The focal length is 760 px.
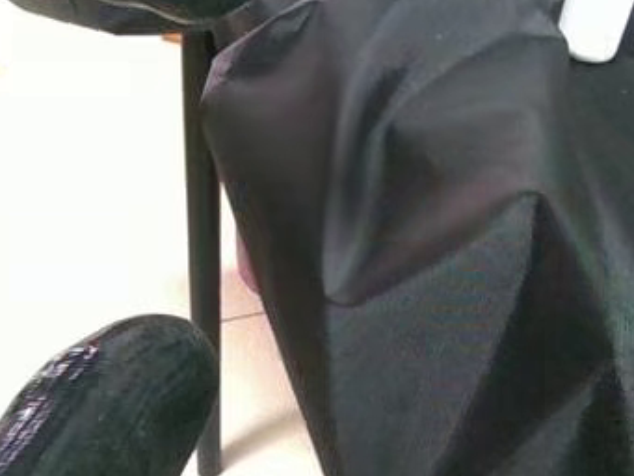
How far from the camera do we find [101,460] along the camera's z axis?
2.74 inches

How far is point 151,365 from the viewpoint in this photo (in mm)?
84

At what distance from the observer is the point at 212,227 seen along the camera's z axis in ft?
1.858

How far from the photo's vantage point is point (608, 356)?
11.8 centimetres

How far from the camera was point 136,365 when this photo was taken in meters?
0.082

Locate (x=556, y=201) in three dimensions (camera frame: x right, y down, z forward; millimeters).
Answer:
(44, -7, 135)

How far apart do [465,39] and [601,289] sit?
90 millimetres

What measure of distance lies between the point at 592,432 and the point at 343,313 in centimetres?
6.5

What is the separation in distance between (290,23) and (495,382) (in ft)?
0.426

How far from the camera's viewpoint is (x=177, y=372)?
8.7 centimetres

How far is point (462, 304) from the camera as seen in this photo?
14.1 cm

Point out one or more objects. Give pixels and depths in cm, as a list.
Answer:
- black metal leg [201, 253]: 58.3 cm

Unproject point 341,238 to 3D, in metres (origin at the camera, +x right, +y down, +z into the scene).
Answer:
(0.006, 0.000, 0.179)

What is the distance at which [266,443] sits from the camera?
0.862 metres

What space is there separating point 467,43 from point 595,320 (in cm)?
9.5
